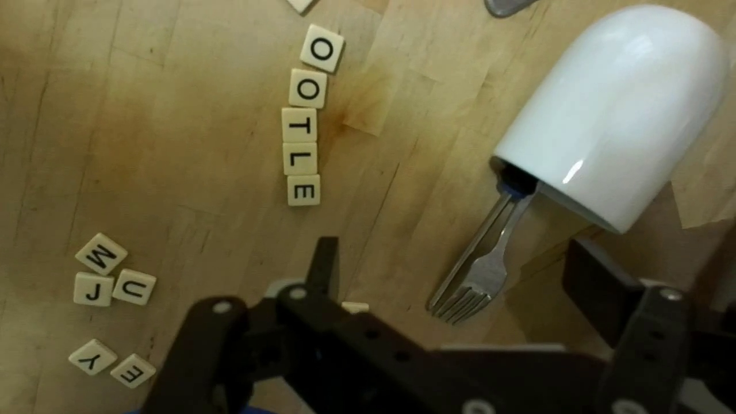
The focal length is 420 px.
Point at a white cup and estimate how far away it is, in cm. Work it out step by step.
Position in the image: (621, 109)
Opposite edges: (558, 61), (685, 150)
Span in the image = sqrt((685 - 558)**2 + (150 - 61)**2) = 155 px
Actual span ~ 7.5 cm
Depth = focal length * actual span / span in the image = 420 * 7.5 / 155 = 20.3 cm
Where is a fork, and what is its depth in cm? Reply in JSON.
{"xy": [486, 272], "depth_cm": 28.7}
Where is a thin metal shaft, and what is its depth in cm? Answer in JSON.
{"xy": [469, 250], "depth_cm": 28.8}
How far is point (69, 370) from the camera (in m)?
0.256
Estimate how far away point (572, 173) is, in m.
0.206
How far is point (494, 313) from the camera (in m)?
0.316
